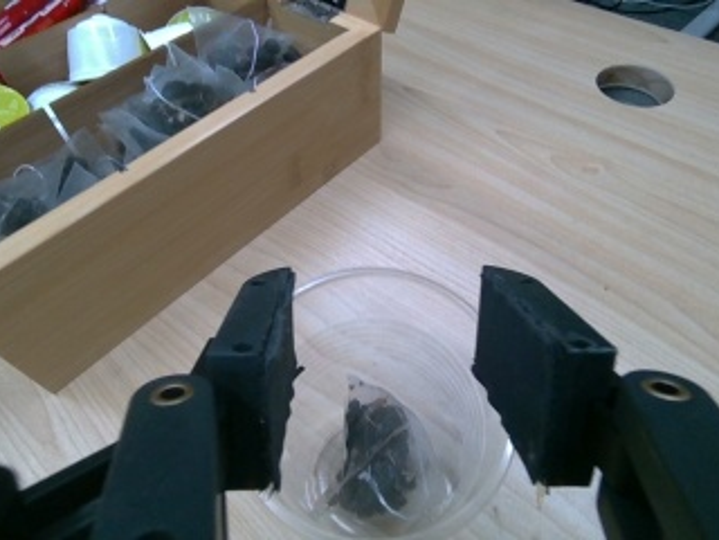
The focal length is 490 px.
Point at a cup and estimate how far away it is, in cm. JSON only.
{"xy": [106, 46], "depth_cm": 26.5}
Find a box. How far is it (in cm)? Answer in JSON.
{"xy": [52, 295], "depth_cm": 19.3}
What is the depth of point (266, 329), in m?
0.078
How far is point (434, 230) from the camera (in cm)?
26.7
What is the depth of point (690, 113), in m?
0.313
